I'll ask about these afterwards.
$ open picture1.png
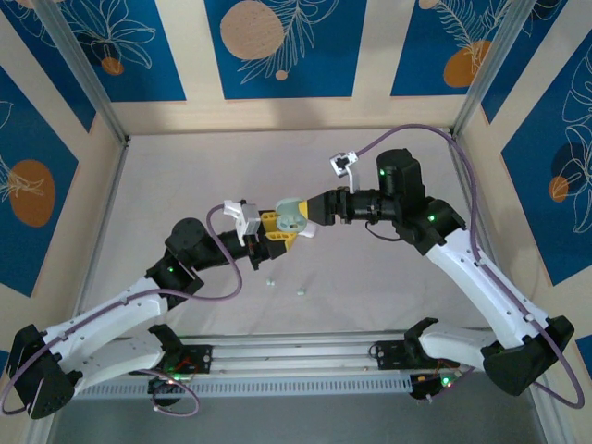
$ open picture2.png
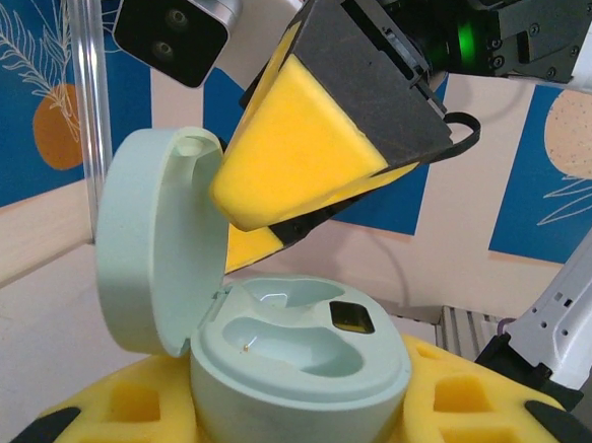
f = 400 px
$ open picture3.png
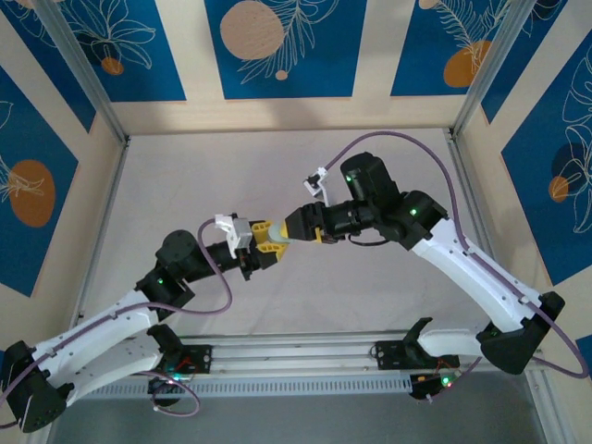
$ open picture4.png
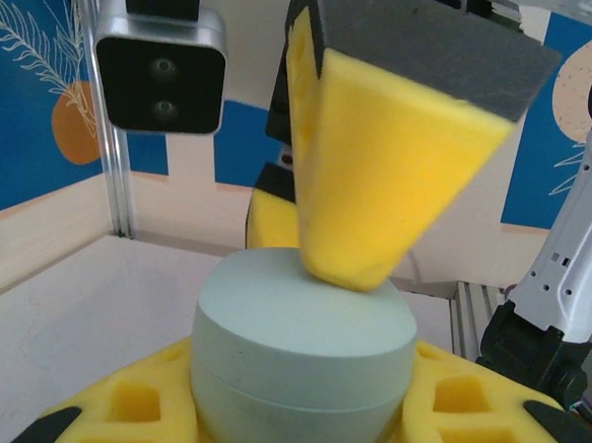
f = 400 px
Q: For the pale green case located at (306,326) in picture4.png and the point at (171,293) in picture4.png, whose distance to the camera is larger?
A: the point at (171,293) in picture4.png
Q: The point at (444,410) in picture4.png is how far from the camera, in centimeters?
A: 7.1 centimetres
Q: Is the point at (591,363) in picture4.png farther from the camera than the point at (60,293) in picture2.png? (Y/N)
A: N
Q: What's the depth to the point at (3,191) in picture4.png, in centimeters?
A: 64.4 centimetres
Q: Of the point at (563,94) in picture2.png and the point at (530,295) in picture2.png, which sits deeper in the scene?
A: the point at (530,295) in picture2.png
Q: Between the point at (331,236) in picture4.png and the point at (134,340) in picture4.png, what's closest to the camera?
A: the point at (331,236) in picture4.png
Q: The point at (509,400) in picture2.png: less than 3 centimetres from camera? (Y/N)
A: N
